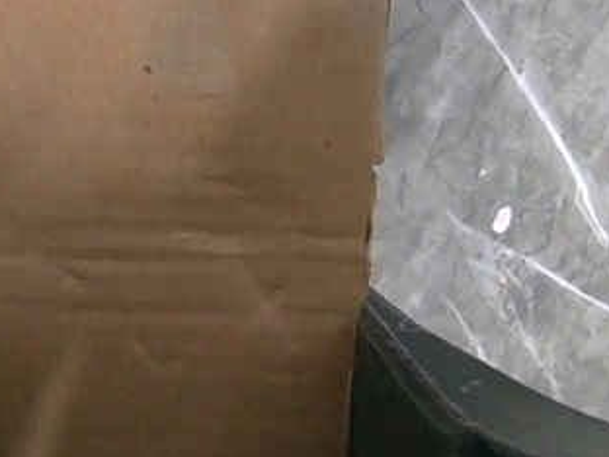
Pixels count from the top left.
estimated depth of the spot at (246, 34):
10.6 centimeters
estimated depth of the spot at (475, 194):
23.3 centimeters
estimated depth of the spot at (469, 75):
22.7 centimeters
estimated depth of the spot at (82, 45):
10.2 centimeters
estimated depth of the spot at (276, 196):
11.1 centimeters
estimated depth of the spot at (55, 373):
11.0 centimeters
